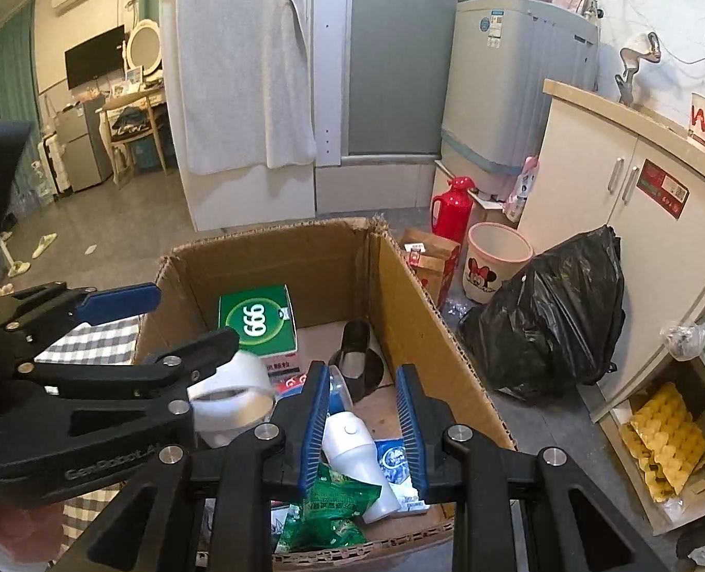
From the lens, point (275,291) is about 33 cm away.
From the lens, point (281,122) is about 113 cm away.
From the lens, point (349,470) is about 23 cm away.
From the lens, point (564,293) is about 67 cm away.
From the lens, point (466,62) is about 96 cm away.
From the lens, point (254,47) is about 90 cm away.
